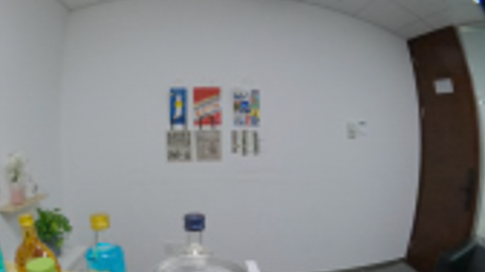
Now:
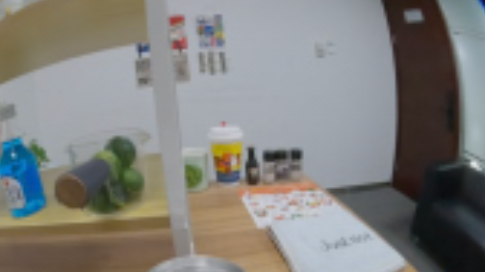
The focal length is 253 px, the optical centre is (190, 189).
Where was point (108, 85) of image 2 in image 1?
[137, 154]
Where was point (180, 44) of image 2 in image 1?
[214, 120]
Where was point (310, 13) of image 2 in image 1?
[345, 89]
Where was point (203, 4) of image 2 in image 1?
[241, 75]
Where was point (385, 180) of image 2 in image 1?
[399, 257]
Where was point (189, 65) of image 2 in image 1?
[221, 143]
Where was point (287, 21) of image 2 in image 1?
[322, 99]
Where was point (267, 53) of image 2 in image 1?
[299, 135]
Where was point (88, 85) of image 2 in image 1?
[116, 151]
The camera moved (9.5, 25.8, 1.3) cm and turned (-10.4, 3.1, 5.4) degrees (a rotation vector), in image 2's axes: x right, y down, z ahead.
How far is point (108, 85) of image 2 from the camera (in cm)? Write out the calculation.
In image 1: (137, 154)
Lens distortion: too large to triangulate
Estimated depth ≈ 177.9 cm
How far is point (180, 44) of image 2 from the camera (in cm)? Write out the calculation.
In image 1: (214, 120)
Lens distortion: too large to triangulate
Estimated depth ≈ 170.1 cm
